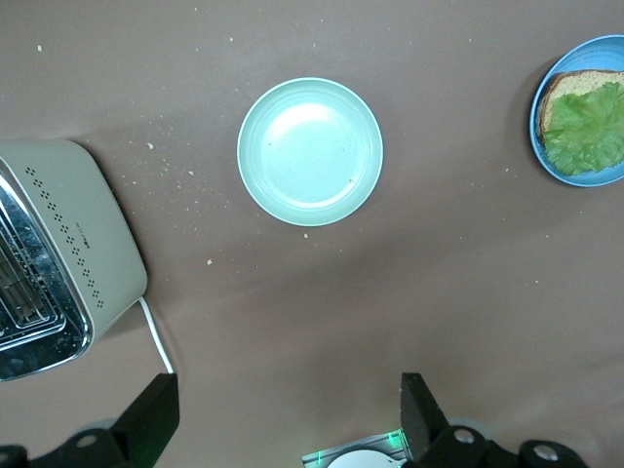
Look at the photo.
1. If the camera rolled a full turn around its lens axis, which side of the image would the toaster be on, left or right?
left
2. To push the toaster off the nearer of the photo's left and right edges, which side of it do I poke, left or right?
right
